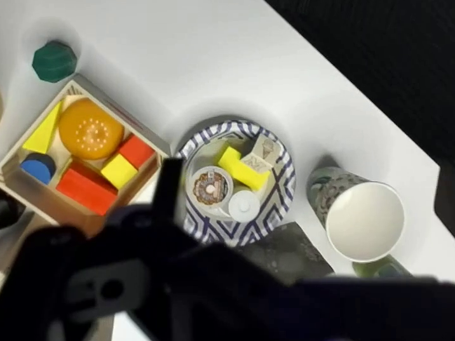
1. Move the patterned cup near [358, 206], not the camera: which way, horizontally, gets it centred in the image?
left
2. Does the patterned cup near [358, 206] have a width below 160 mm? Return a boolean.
true
